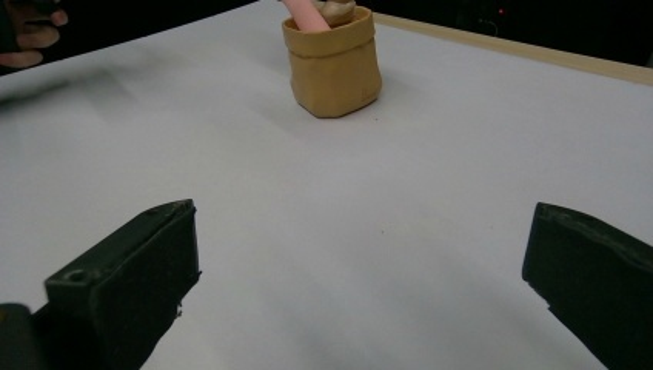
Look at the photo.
* **the surface at (567, 238) distance to camera:** 70 mm.
* **the surface at (635, 80) distance to camera:** 312 mm.
* **the surface at (450, 208) distance to camera:** 210 mm.
* **the surface at (180, 139) distance to camera:** 306 mm.
* **the surface at (302, 262) distance to camera:** 193 mm.
* **the surface at (342, 318) distance to camera:** 165 mm.
* **depth at the surface at (626, 227):** 186 mm.
